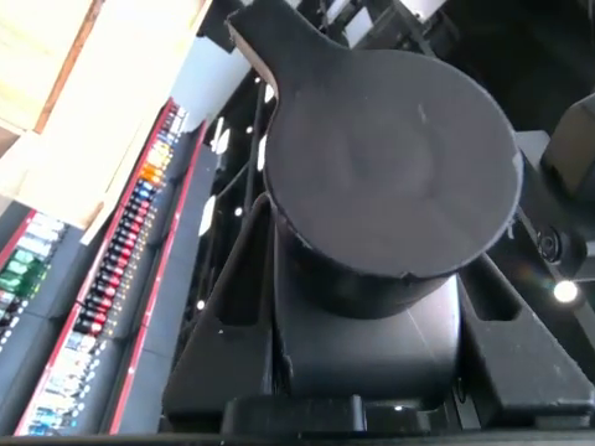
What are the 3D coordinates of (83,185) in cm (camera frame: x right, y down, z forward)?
(-48.0, -8.5, 92.1)

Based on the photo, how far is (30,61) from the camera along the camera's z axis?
708 mm

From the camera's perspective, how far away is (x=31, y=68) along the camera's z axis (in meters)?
0.72

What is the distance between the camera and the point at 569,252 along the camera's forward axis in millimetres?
181

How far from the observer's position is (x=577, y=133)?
0.19 metres

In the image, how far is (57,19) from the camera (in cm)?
66.2

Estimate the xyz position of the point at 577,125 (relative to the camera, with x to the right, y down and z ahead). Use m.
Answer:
(0.133, -0.046, 0.186)

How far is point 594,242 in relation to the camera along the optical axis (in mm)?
173

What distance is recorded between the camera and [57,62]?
0.71 metres

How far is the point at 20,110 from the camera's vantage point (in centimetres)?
77.1

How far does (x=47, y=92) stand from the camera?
0.75m
